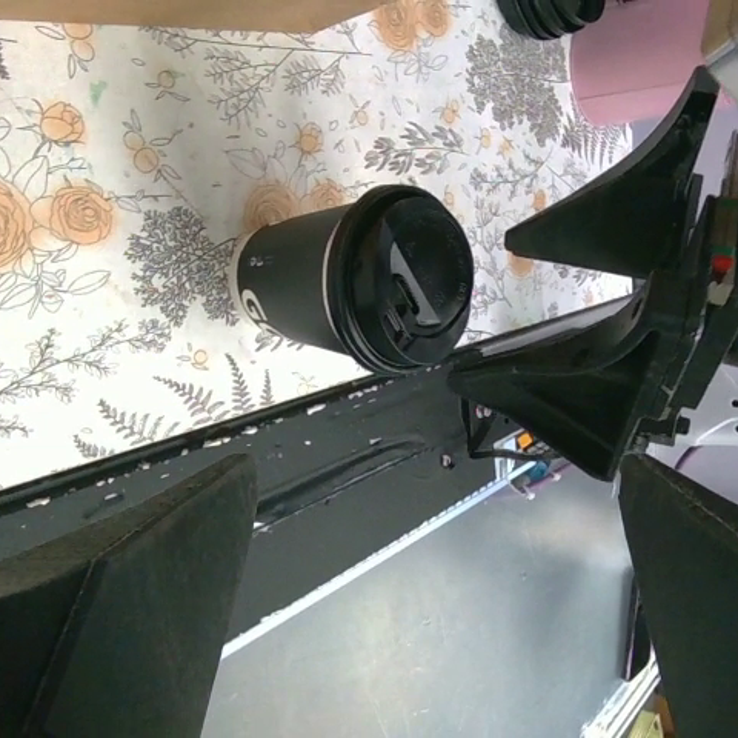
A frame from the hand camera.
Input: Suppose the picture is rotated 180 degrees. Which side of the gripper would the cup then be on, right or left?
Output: Right
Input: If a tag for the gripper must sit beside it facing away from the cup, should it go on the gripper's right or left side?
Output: Right
